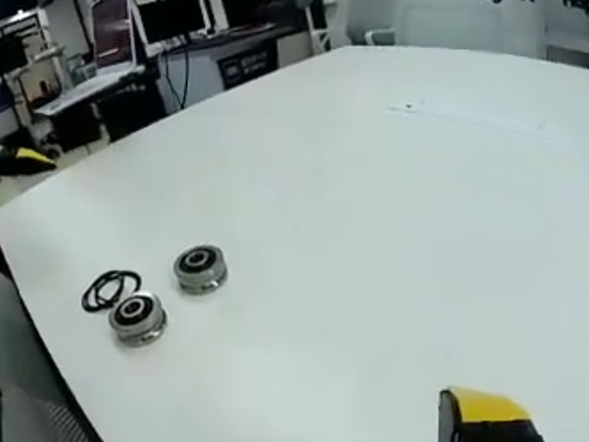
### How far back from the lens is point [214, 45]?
Around 213.6 cm

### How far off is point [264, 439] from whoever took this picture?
Around 17.6 cm

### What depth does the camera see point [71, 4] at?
Around 434.5 cm

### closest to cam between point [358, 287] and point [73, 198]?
Point [358, 287]

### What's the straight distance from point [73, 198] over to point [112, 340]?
Around 32.6 cm

